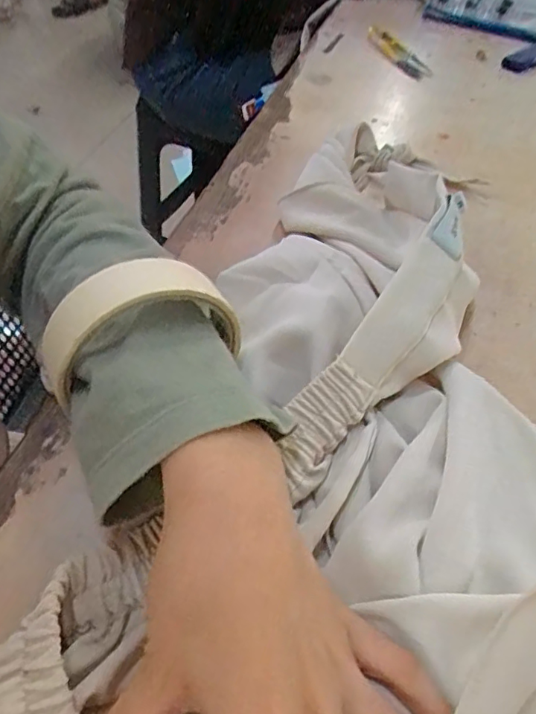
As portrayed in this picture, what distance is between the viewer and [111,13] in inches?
77.63

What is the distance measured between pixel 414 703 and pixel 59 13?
9.010ft

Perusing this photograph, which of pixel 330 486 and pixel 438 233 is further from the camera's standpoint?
pixel 438 233

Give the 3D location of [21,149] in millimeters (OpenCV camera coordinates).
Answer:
(-130, -110, 274)

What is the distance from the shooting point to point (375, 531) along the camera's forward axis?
0.217m

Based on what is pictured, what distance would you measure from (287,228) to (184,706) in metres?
0.275

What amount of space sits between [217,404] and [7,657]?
11.8 cm

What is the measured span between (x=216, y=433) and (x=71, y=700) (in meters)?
0.105

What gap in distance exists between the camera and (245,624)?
0.539ft

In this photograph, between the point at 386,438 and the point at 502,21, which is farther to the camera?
the point at 502,21

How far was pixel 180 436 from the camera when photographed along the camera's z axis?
0.183 metres

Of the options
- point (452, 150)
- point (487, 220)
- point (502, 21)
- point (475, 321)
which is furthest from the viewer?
point (502, 21)

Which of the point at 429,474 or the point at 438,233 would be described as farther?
the point at 438,233

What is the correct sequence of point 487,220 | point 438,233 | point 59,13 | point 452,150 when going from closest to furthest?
point 438,233, point 487,220, point 452,150, point 59,13

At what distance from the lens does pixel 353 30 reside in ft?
1.917

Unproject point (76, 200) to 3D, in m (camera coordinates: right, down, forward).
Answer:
(-0.105, -0.086, 0.283)

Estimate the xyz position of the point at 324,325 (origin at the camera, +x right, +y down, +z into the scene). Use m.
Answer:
(0.028, -0.016, 0.263)

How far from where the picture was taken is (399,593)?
0.660 feet

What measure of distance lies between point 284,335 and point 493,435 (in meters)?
0.112

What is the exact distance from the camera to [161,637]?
17.2cm

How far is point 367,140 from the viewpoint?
39.7cm

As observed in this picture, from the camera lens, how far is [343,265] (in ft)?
0.978

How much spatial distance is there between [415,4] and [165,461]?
1.992 ft
